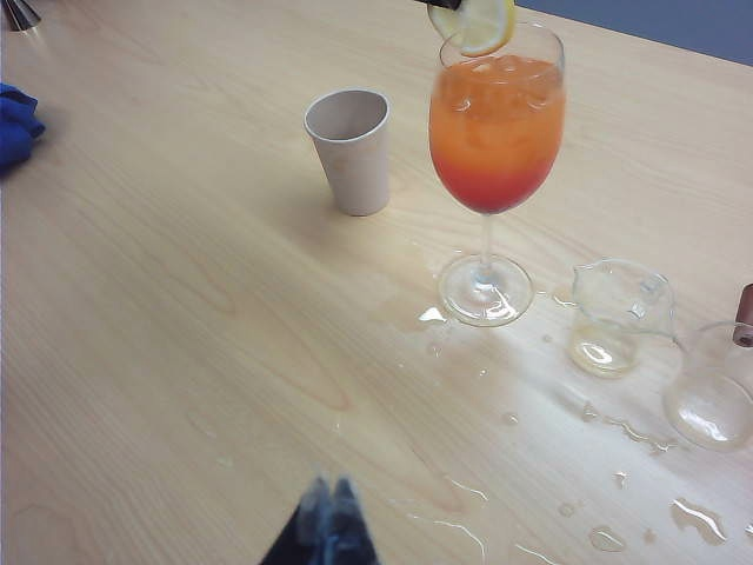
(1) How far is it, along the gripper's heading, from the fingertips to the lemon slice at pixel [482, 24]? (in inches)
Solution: 10.3
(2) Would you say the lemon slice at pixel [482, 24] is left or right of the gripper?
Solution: right
